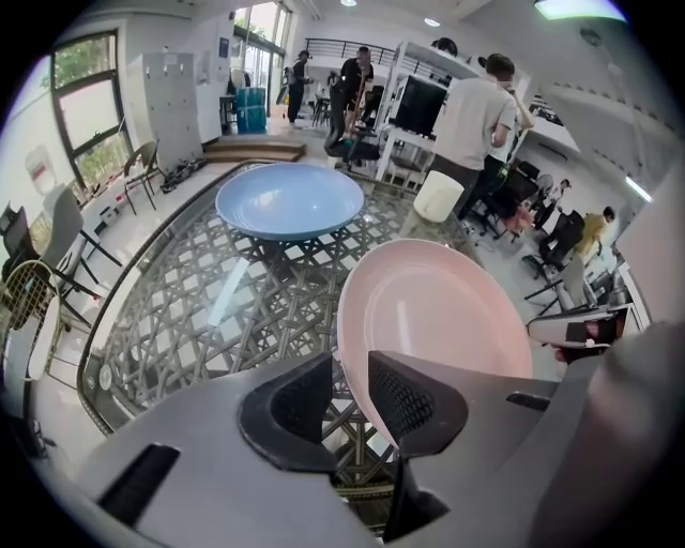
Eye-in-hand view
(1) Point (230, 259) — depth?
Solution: 0.195 m.
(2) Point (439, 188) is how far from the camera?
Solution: 0.277 m.
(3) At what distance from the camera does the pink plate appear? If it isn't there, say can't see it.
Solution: 0.153 m.
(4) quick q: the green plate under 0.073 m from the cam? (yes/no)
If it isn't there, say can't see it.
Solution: can't see it
